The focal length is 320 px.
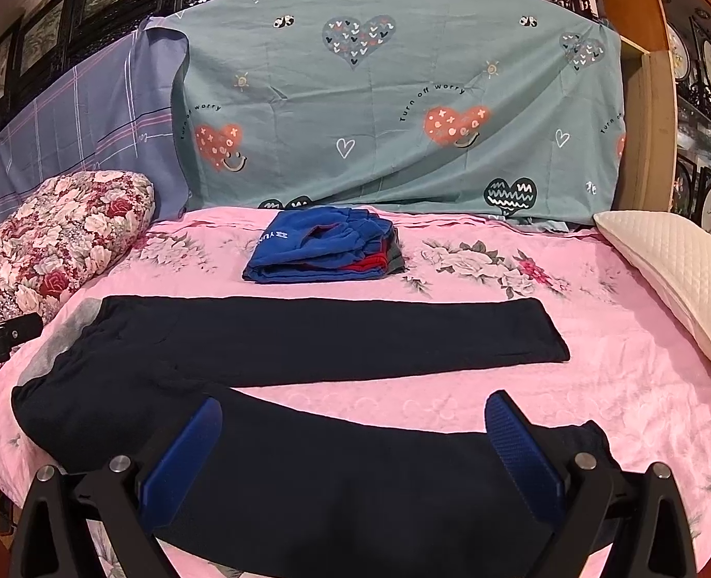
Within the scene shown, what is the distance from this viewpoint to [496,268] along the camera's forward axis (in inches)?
21.43

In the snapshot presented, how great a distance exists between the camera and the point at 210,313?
0.411 meters

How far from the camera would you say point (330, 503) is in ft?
0.623

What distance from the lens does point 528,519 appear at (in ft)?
0.531

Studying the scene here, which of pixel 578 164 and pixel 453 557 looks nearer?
pixel 453 557

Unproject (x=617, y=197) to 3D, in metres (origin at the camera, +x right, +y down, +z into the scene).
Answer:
(0.764, -0.278, 0.672)

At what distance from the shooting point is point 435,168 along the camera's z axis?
0.713 meters

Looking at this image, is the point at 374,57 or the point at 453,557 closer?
the point at 453,557

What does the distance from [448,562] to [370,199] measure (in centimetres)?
72.0

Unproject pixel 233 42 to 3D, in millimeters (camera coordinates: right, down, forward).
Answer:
(-298, -620, 577)

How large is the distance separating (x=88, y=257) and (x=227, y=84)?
0.529 metres

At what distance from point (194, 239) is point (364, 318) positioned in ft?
1.628

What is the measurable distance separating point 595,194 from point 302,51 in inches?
33.31

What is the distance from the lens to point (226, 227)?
72.0 centimetres

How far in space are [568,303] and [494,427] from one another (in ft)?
1.555

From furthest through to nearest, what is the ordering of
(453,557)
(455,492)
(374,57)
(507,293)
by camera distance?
1. (374,57)
2. (507,293)
3. (455,492)
4. (453,557)

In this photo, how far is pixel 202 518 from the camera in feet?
0.557

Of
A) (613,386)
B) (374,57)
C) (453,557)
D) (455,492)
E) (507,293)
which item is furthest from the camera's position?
(374,57)

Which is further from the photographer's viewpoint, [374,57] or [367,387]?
[374,57]

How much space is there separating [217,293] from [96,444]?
1.033 feet

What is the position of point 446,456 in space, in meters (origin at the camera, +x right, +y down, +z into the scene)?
(0.073, 0.132, 0.222)

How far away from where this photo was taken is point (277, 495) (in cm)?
19.4

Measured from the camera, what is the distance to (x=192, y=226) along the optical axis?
0.737 meters
